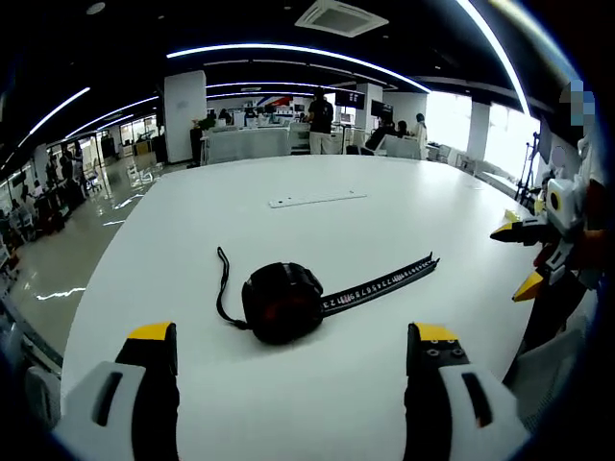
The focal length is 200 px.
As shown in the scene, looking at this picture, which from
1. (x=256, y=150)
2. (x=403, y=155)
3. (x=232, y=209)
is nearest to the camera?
(x=232, y=209)

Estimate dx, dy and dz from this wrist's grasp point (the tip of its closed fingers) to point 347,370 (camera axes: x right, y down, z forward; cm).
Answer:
(4.7, 9.3, 6.6)

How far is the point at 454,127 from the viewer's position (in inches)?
157.45

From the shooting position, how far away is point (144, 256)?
0.320 metres

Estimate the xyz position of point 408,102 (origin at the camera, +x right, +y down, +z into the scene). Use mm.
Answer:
(3686, -4463, 5141)

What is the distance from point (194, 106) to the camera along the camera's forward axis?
379.5 cm

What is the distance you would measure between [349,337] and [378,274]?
0.131 meters

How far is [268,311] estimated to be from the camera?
0.187 meters

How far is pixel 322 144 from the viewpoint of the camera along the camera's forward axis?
2.847m

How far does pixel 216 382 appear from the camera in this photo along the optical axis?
160mm

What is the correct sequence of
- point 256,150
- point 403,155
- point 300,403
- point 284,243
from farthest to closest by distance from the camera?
point 403,155, point 256,150, point 284,243, point 300,403

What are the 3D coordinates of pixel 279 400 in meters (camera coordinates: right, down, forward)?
(-0.022, 0.168, 0.152)

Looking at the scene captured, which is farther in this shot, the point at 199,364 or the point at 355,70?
the point at 355,70

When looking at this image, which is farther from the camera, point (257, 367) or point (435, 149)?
point (435, 149)

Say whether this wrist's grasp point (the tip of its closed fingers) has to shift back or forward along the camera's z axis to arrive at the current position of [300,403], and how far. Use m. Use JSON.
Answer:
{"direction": "forward", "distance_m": 0.033}

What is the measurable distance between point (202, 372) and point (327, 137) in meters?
3.081

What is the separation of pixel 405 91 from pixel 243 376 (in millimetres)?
7967

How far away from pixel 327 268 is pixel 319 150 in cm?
291.1

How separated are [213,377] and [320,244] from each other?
28.7cm

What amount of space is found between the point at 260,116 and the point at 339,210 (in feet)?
17.156

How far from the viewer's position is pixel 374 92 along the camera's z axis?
17.419 ft

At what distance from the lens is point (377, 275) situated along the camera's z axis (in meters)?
0.311

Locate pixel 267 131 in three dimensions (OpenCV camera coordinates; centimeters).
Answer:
(-18.7, -57.2, 102.8)

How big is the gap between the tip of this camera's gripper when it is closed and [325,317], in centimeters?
14.1

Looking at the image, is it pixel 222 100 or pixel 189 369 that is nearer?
pixel 189 369

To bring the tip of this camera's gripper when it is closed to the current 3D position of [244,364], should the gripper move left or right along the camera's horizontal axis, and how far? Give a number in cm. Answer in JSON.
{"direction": "left", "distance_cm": 6.6}

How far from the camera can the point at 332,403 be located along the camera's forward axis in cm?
14.8
